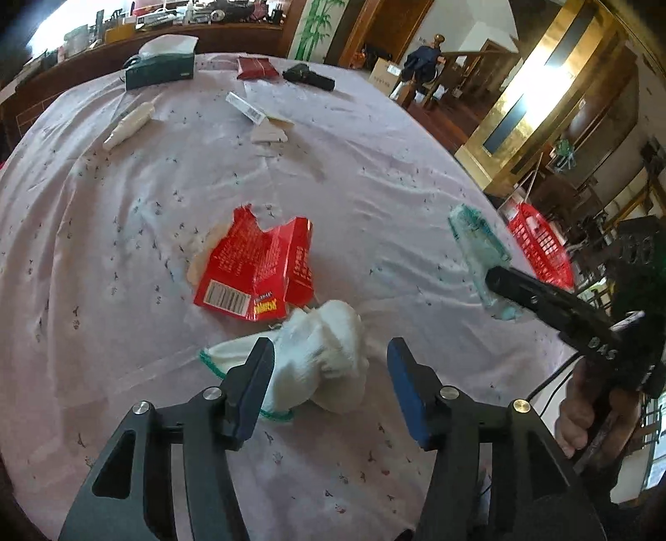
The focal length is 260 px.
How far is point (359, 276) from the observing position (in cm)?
21.9

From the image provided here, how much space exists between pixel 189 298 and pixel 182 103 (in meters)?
0.340

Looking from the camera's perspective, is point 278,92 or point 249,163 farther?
point 278,92

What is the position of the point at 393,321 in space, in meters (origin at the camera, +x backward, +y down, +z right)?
(-0.206, 0.037, 0.051)

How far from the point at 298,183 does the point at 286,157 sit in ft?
0.158

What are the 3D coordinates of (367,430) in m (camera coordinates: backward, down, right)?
(-0.153, 0.107, 0.025)

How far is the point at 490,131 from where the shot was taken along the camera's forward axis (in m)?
1.508

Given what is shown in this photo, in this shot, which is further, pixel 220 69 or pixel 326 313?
pixel 220 69

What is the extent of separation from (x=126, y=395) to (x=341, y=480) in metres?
0.152

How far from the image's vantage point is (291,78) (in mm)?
411

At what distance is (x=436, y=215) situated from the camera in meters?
0.304

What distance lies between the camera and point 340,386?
13.6 cm

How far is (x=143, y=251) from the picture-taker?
0.543 feet

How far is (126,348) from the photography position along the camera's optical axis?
128 millimetres

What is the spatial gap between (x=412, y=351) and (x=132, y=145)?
38.6 cm

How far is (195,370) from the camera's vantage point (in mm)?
141

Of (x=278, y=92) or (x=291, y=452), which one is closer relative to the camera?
(x=291, y=452)
